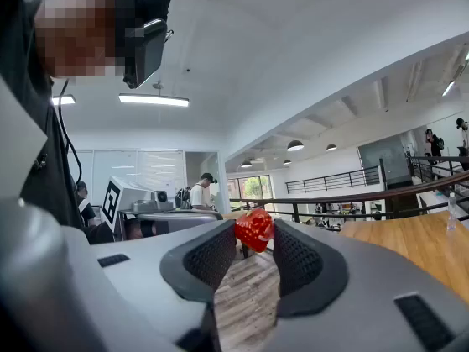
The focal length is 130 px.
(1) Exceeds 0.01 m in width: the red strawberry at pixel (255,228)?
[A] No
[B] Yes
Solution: B
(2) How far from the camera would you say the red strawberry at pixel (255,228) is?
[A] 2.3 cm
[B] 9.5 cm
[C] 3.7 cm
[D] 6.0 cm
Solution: B
